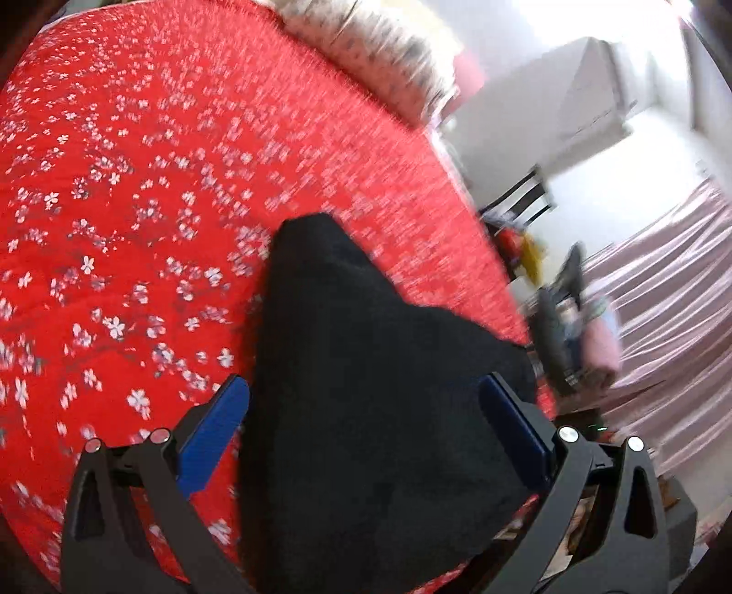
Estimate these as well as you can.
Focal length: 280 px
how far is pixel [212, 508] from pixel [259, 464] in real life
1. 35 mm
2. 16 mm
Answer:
1. 35 mm
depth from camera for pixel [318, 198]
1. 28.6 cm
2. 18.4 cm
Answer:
1. 28.6 cm
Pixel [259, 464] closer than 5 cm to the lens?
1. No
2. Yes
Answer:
1. No
